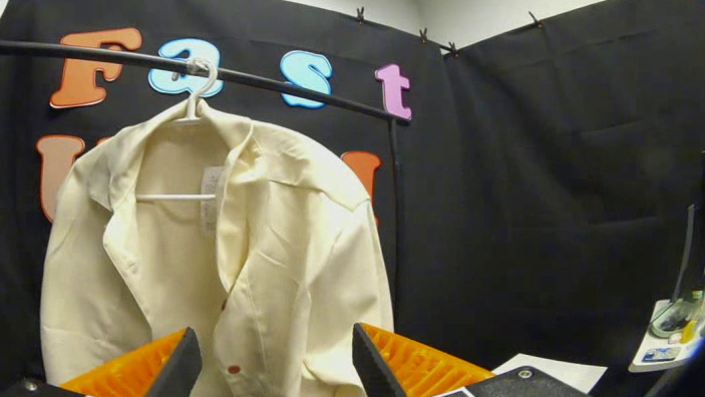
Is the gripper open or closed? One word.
Open
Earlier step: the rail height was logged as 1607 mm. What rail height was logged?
1607 mm
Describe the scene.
A cream button-up garment hangs on a white hanger from a black rail, in front of black cloth with colourful letters on it. Two orange ridged gripper fingers reach in from the bottom. At the far right there is a white surface with a few small items on it.
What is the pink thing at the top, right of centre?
A letter t
The shirt at (x=228, y=282) is how far from the camera? Use a full sentence.
The depth at the shirt at (x=228, y=282) is 13.4 inches.
